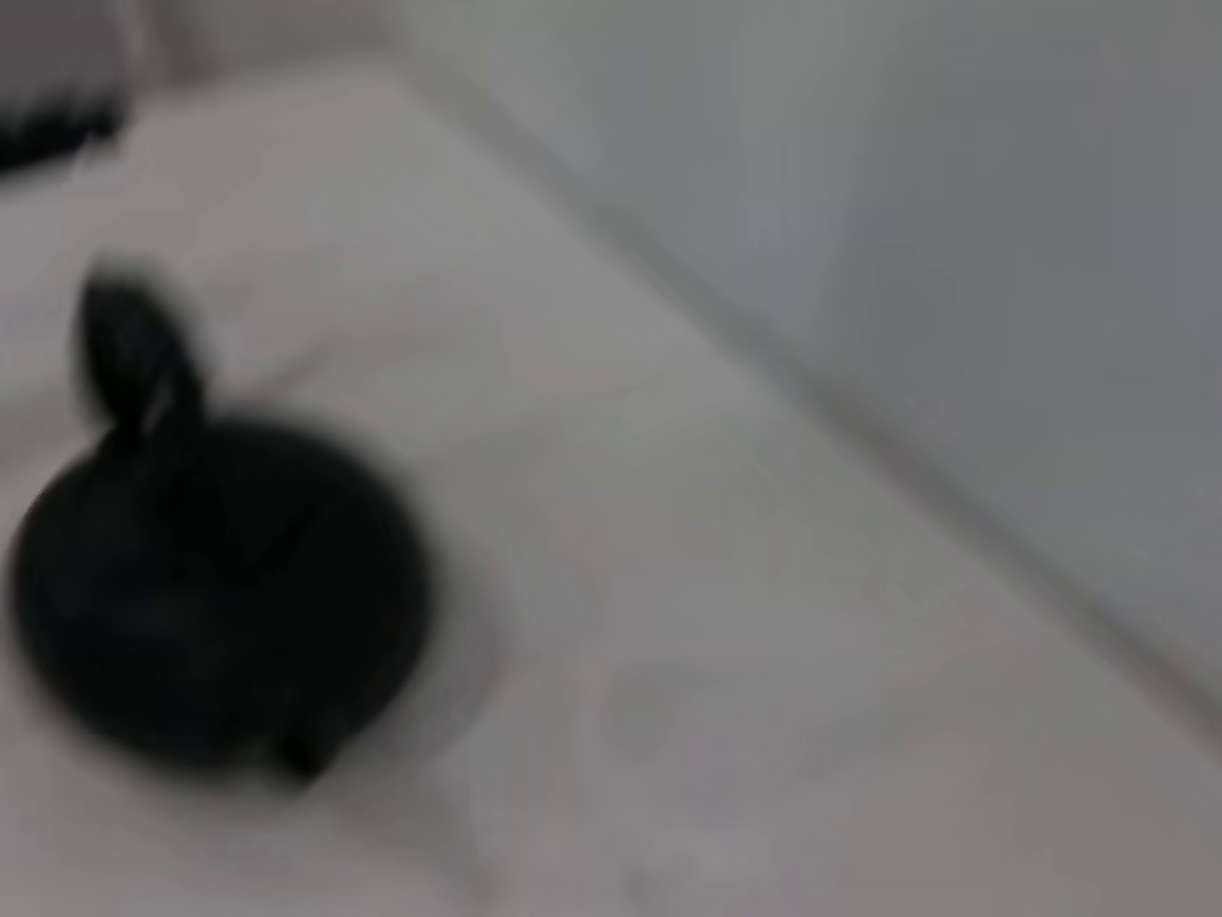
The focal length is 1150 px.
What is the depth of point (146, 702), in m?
0.303
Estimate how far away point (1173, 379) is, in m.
0.341
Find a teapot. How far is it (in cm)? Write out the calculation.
Location: (212, 595)
Edges: (67, 707), (291, 429)
Size in the image = √((291 - 67)² + (707 - 429)²) = 357 px
Physical size ≈ 9.5 cm
Depth = focal length · physical size / size in the image = 1150 · 9.5 / 357 = 30.6 cm
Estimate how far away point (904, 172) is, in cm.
39.2
